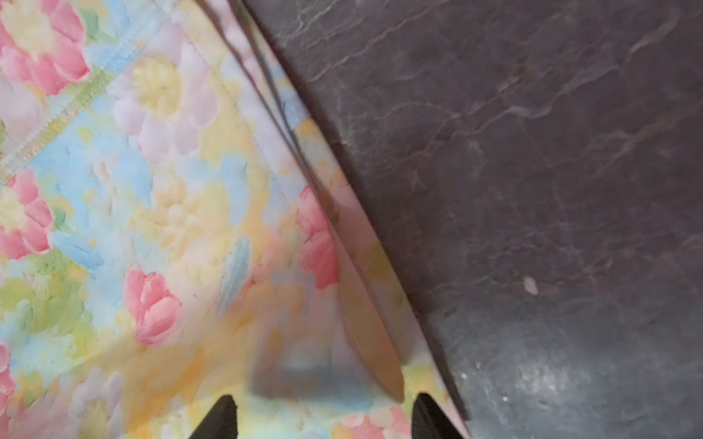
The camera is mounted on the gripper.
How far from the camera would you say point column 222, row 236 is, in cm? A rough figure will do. The camera is 13 cm from point column 222, row 236.
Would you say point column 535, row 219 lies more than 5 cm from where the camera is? Yes
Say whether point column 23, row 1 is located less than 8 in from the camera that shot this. Yes
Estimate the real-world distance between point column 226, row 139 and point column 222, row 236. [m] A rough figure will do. approx 0.04 m
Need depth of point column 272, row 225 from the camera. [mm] 126 mm, roughly.
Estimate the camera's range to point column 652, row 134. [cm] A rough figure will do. Its depth is about 11 cm.
